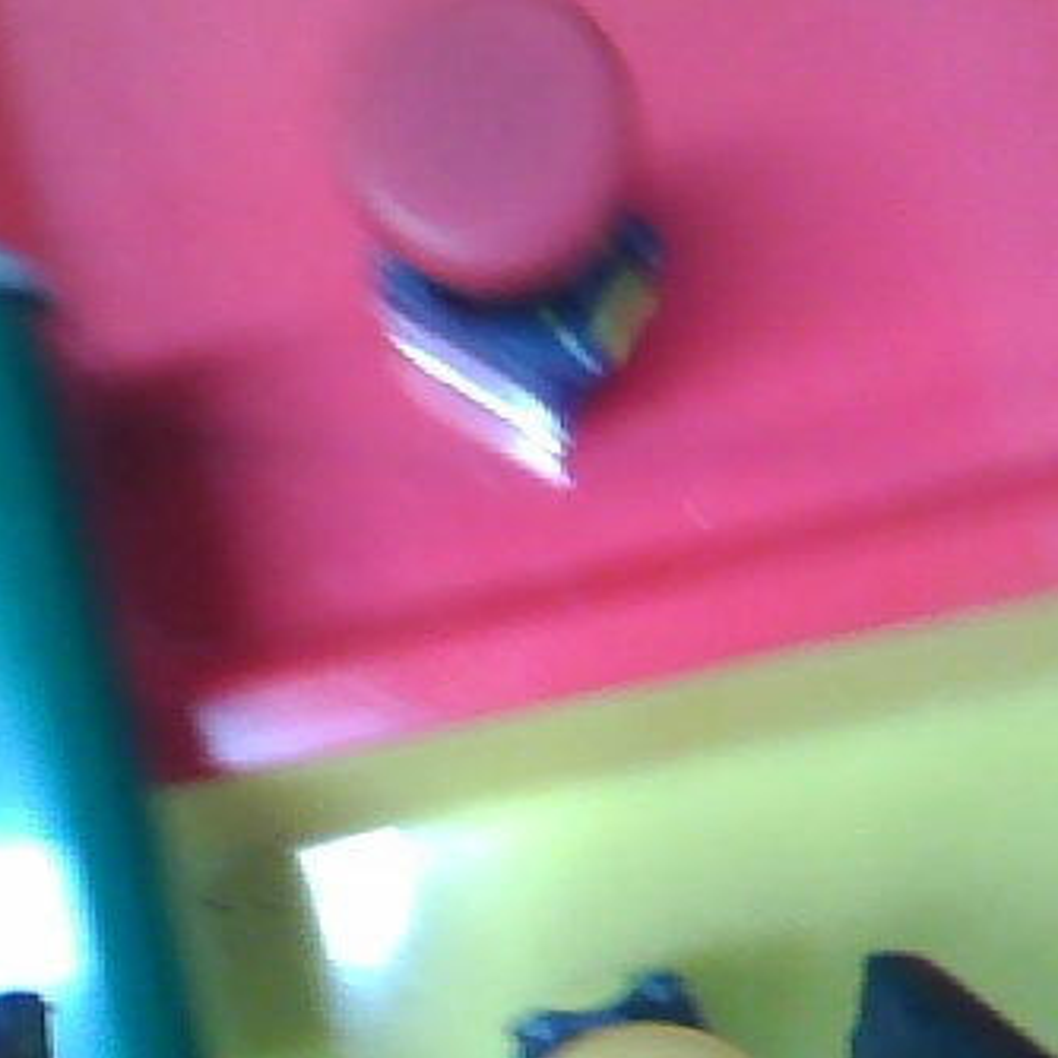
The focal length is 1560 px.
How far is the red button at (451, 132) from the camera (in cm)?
19.3
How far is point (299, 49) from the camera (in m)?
0.280
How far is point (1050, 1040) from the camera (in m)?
0.260
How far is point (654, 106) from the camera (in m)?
0.275
